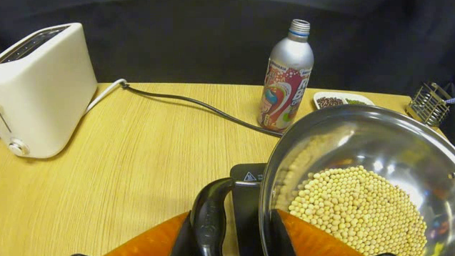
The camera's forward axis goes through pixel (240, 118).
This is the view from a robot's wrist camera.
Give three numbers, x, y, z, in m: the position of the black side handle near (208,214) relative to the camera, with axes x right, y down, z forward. [-0.020, 0.065, 0.126]
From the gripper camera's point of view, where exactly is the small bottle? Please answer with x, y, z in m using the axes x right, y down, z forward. [0.061, -0.078, 0.270]
